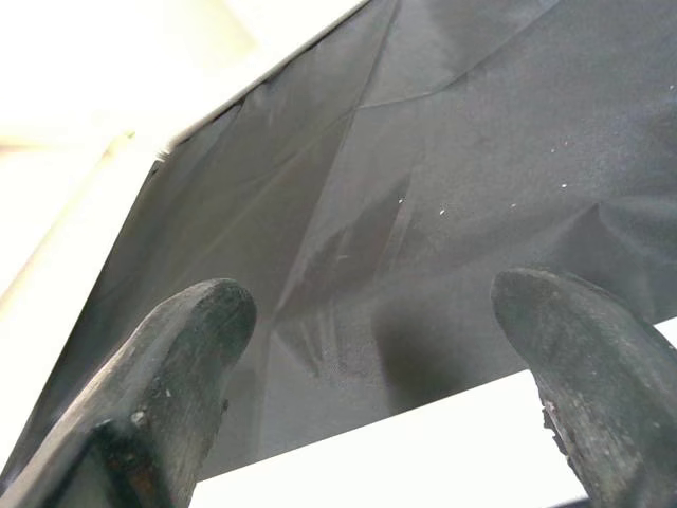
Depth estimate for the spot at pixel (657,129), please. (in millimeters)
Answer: 149 millimeters.
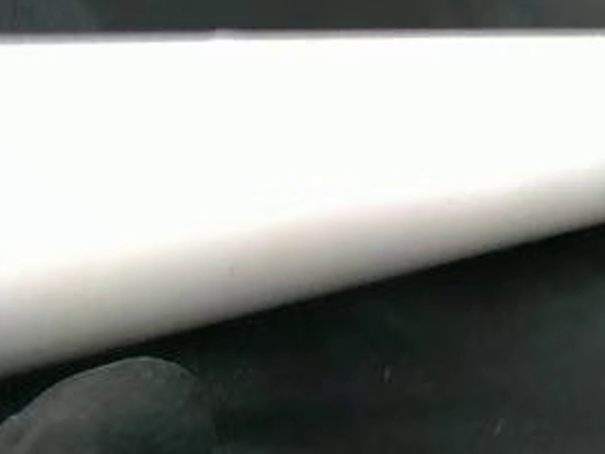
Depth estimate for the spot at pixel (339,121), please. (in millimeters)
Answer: 113 millimeters.
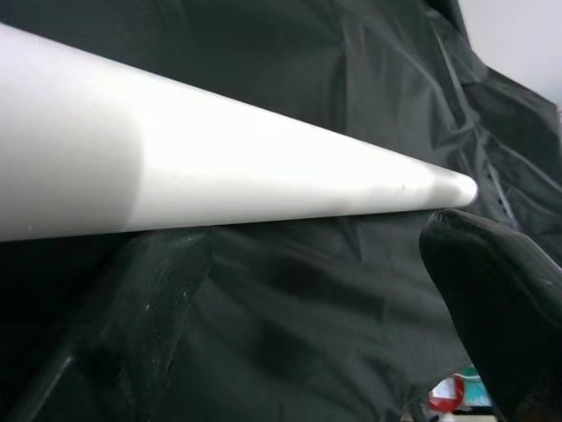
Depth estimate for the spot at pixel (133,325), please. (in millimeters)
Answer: 60 millimeters.
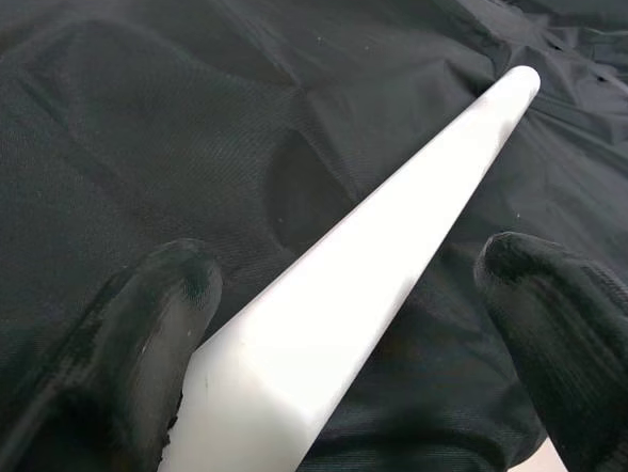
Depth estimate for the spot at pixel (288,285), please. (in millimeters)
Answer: 122 millimeters.
